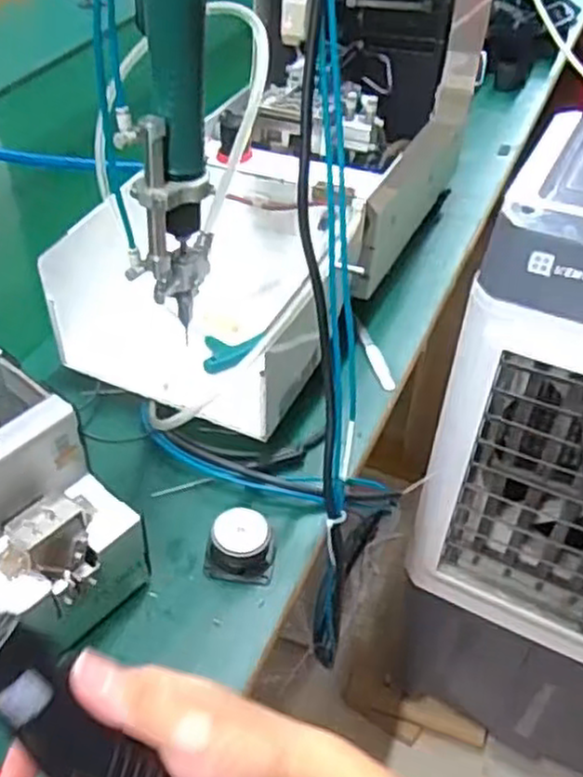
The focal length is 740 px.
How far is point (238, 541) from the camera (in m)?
0.550
